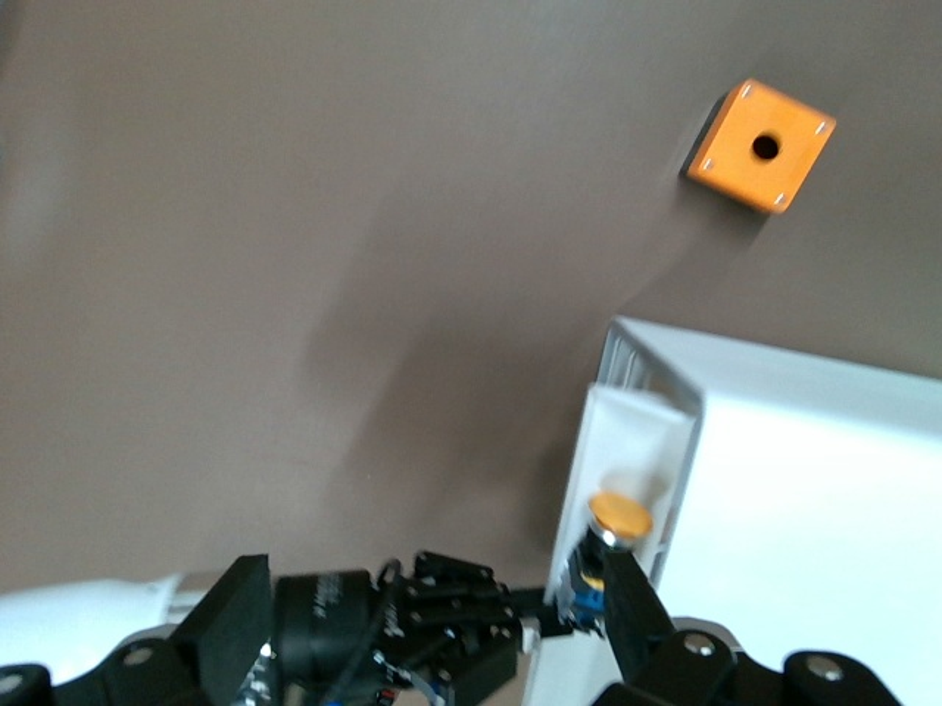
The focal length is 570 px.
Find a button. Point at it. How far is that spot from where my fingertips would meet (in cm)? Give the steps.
Where the fingertips would meet: at (437, 562), depth ≈ 16.4 cm
Button: at (618, 518), depth ≈ 33.6 cm
Ahead = object depth − fingertip depth = 33.6 − 16.4 = 17.2 cm
Right of the fingertips ≈ 9.6 cm
Down from the fingertips ≈ 3.7 cm
Distance = √(ahead² + right² + down²) = √(17.2² + 9.6² + 3.7²) = 20.0 cm
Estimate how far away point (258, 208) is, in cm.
53.6
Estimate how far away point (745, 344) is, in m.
0.520
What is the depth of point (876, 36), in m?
0.458
